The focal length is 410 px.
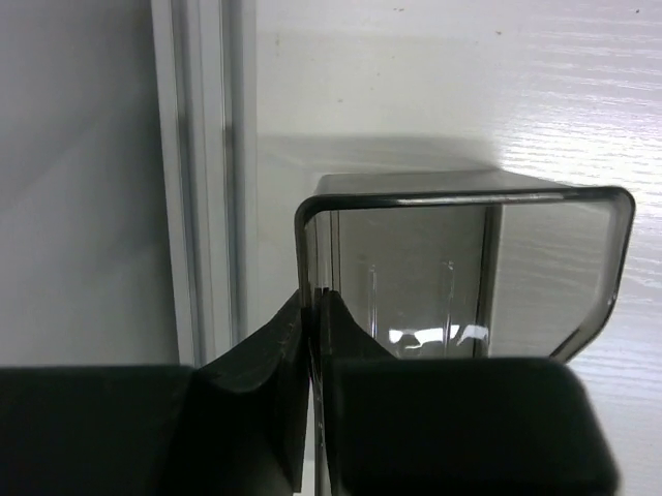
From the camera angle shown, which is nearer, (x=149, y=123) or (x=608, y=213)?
(x=608, y=213)

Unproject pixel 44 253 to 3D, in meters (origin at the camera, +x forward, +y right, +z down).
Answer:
(0.198, -0.143, 0.003)

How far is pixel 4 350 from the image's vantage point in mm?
185

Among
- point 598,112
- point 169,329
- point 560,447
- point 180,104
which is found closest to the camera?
point 560,447

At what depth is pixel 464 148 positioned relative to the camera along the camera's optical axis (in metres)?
0.152

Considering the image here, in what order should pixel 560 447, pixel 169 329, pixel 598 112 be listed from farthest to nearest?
pixel 169 329 → pixel 598 112 → pixel 560 447

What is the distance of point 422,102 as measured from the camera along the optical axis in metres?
0.150

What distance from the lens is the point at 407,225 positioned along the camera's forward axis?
0.545 feet

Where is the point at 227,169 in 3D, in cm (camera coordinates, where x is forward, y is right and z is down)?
(17.0, -4.5, -3.3)

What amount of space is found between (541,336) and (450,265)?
1.93 inches

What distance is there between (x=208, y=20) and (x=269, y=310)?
4.81 inches

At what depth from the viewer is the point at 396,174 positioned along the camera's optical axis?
0.156m

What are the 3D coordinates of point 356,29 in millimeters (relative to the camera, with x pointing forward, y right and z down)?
(145, 8, -79)

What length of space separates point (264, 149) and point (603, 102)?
12.5 cm

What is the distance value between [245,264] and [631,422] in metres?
0.164

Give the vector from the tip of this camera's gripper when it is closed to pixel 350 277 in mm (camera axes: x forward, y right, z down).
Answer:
(24, 13, -6)

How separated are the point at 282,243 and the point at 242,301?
0.036 metres

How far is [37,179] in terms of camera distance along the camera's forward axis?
189 millimetres

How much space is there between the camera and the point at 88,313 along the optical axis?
209 mm

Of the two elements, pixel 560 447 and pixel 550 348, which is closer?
pixel 560 447

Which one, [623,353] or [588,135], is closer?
[588,135]

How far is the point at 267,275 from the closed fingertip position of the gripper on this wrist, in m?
0.041

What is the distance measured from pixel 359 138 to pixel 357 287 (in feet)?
0.204

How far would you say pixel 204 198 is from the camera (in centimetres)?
17.6

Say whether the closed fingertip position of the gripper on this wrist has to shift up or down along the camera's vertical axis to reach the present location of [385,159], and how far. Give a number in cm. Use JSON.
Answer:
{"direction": "up", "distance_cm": 5.3}

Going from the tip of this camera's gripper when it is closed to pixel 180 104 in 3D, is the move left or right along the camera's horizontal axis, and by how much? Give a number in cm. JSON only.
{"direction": "left", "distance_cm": 5.6}

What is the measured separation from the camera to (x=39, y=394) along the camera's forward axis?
1.26 inches
